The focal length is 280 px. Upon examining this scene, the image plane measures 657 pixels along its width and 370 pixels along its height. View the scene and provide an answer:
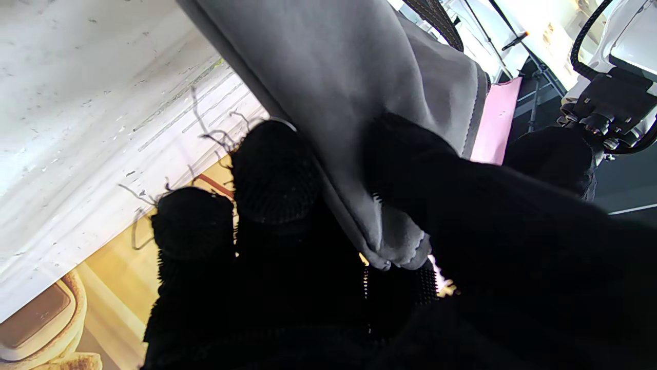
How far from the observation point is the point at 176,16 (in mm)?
196

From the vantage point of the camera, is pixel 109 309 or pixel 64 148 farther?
pixel 109 309

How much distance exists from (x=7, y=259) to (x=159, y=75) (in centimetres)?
24.1

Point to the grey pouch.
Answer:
[339,88]

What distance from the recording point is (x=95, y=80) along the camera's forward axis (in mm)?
183

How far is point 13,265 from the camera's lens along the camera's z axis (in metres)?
0.281

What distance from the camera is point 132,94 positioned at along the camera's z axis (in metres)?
0.223

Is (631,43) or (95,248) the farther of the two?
(95,248)

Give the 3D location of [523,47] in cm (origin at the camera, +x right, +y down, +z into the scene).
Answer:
(94.3, -65.9, 132.9)

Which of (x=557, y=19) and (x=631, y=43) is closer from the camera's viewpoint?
(x=631, y=43)

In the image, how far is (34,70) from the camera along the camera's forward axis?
0.480 feet

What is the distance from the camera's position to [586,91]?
0.198m

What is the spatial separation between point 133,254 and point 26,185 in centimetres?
30.0

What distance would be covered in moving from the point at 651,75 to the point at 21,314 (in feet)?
2.472

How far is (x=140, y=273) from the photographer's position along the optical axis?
0.459 meters

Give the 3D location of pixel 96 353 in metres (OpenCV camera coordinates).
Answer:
(-0.328, 0.240, 0.394)

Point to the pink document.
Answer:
[493,120]

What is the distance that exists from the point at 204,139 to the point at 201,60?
7.48 inches

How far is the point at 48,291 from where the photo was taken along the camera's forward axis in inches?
16.01
